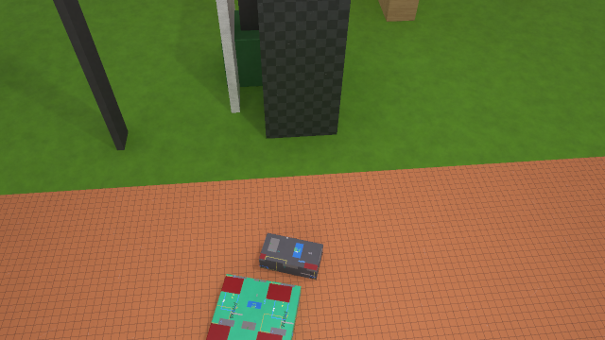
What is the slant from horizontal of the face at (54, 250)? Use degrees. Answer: 0
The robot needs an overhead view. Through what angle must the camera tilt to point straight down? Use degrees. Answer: 41
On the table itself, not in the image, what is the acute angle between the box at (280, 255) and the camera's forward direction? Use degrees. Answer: 78
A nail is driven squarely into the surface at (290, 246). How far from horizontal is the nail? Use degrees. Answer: 90
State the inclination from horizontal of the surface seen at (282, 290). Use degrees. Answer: 0
